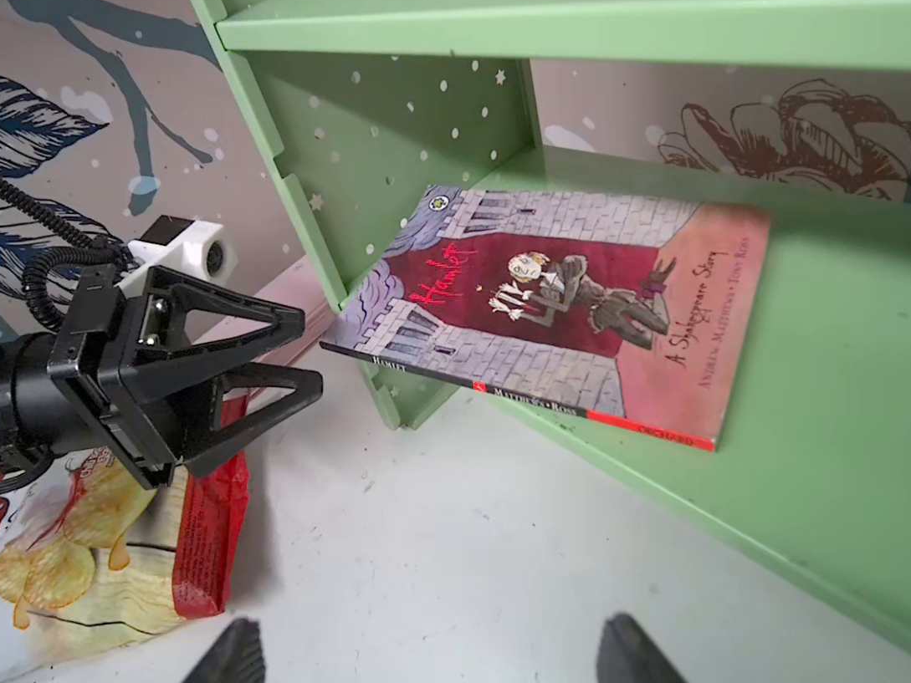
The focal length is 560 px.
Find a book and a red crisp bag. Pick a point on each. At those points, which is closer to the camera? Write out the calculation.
Book: at (571, 302), depth ≈ 27.0 cm
Red crisp bag: at (80, 563), depth ≈ 34.2 cm
Compare the depths: 27.0 < 34.2
Closer to the camera: book
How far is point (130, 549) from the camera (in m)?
0.34
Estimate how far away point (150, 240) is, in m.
0.34
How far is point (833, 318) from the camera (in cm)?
23.0
